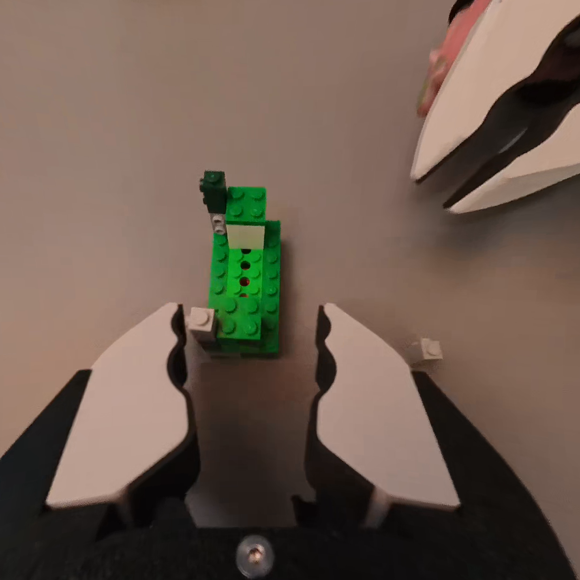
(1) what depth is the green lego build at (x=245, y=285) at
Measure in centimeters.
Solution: 15.0 cm
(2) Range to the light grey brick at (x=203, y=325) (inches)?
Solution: 4.2 in
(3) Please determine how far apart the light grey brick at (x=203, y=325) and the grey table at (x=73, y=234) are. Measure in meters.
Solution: 0.113 m
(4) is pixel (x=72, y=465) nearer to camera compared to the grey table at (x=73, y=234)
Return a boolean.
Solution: True
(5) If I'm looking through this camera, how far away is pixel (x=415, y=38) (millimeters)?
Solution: 242 mm
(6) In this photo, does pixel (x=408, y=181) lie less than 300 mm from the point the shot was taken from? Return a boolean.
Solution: True
